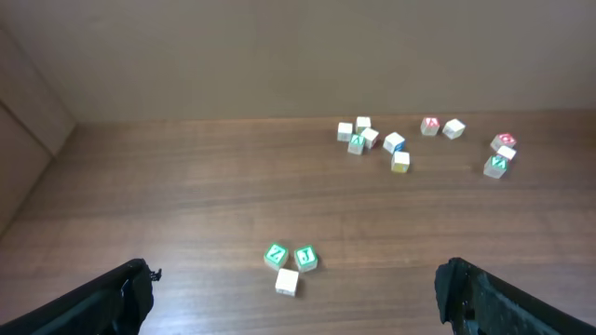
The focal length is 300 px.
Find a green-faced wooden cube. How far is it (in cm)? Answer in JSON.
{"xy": [304, 255], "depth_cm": 48.8}
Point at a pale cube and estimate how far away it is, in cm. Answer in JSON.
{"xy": [286, 284], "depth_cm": 45.9}
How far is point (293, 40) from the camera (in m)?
0.602
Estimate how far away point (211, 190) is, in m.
0.609
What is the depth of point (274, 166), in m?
0.646
